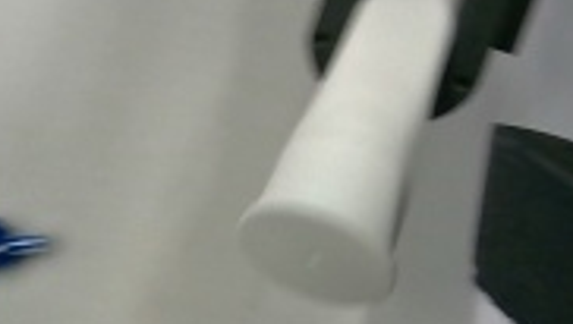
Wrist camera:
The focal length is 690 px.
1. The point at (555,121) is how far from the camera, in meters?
Approximately 0.193 meters.
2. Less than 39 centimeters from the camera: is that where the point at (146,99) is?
Yes.
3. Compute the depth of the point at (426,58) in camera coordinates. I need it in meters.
Approximately 0.146 meters.
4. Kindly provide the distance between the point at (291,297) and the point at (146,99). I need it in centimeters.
Approximately 7.2 centimeters.
